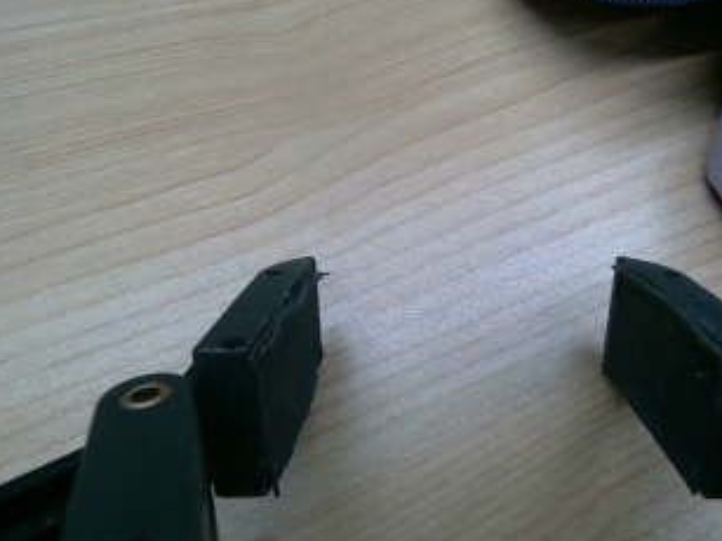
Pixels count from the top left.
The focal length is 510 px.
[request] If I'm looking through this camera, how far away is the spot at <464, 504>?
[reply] 94 mm
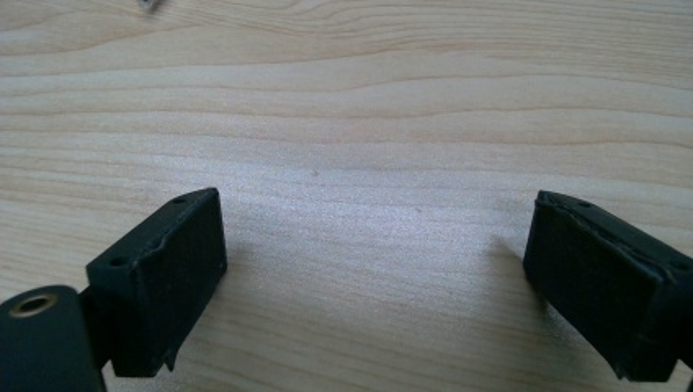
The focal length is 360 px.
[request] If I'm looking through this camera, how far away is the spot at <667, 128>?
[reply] 122 mm
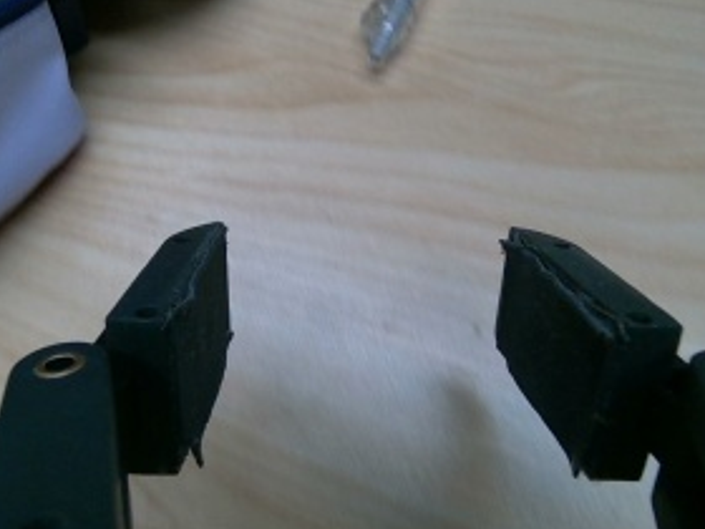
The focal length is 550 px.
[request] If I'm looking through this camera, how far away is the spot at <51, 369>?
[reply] 64 mm
